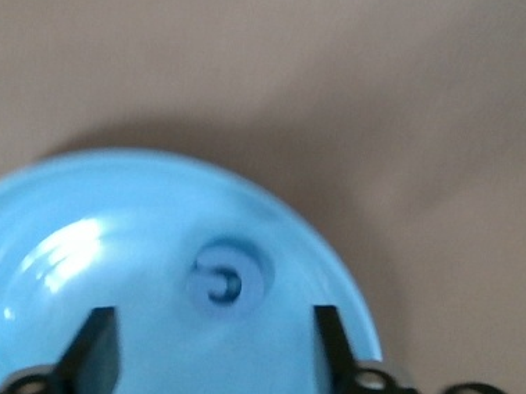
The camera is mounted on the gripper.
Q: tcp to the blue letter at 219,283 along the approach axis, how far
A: 5.4 centimeters
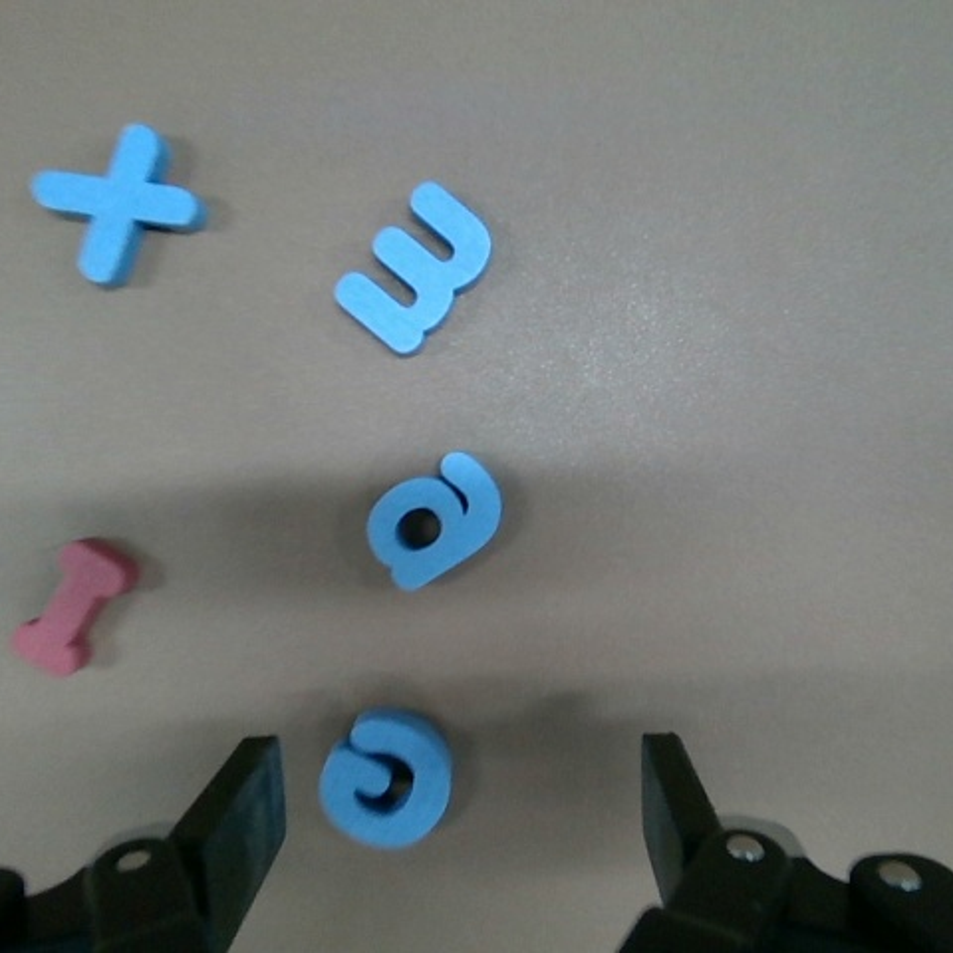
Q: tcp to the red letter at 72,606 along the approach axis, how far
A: 2.5 centimeters
